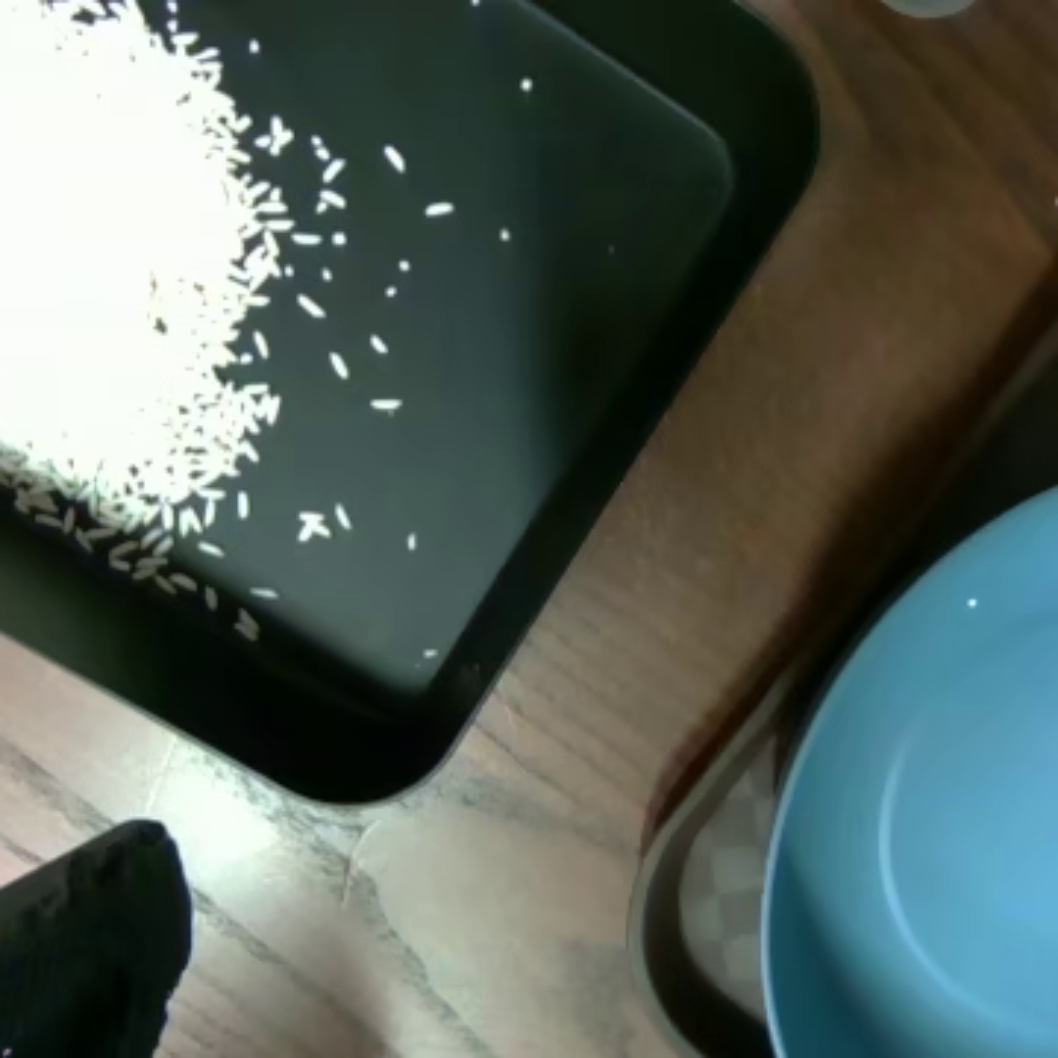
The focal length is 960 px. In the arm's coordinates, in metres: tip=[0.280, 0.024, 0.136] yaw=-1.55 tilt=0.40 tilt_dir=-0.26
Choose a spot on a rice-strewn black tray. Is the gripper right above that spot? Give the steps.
Rice-strewn black tray: at (606, 121)
Where the gripper would land: (559, 623)
Error right in the picture ≈ 0.011 m
Error up in the picture ≈ 0.122 m
Picture right, in the arm's axes = (cos(yaw), sin(yaw)) = (cos(-1.55), sin(-1.55)) = (0.021, -1.000)
Picture up, in the arm's axes = (-sin(yaw), cos(yaw)) = (1.000, 0.021)
Move = error right * picture right + error up * picture up = 0.011 * (0.021, -1.000) + 0.122 * (1.000, 0.021) = (0.122, -0.008) m
Goal = tip + move = (0.280, 0.024) + (0.122, -0.008) = (0.402, 0.016) m
Length of the move = sqrt(0.122^2 + (-0.008)^2) = 0.122 m
Lined up (within 0.02 m)? 0.122 >= 0.02, so no
